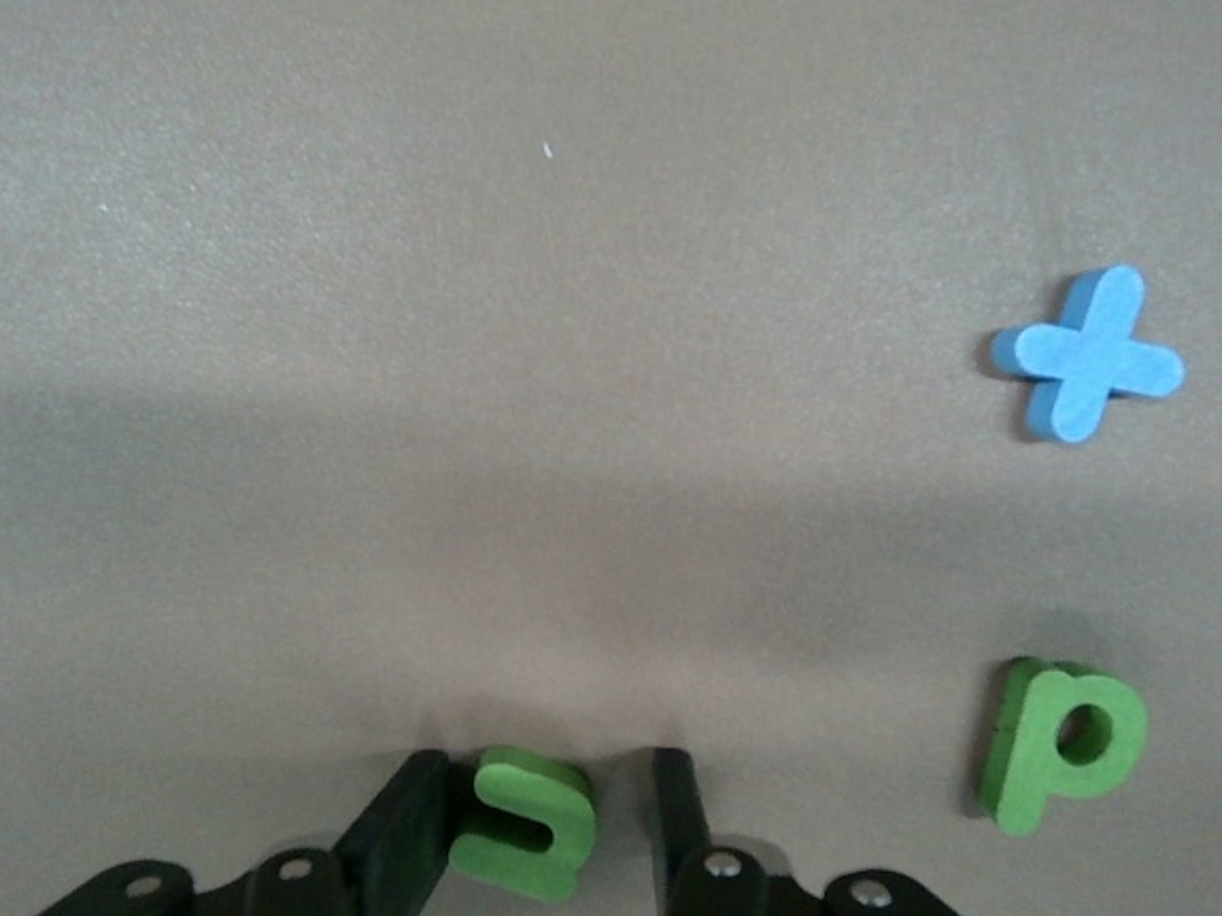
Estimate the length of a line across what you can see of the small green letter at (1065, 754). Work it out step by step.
Actual span ≈ 2.5 cm
Endpoints: (995, 737), (1131, 771)
Span in the image = √((1131 − 995)² + (771 − 737)²) = 140 px
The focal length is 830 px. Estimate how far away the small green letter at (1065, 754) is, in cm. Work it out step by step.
Depth = focal length × actual span / span in the image = 830 × 2.5 / 140 = 14.8 cm
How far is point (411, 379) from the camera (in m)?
0.142
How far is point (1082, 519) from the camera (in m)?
0.149
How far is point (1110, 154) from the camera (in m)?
0.140
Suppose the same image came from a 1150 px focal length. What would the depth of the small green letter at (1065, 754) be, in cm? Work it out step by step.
Depth = focal length × actual span / span in the image = 1150 × 2.5 / 140 = 20.5 cm
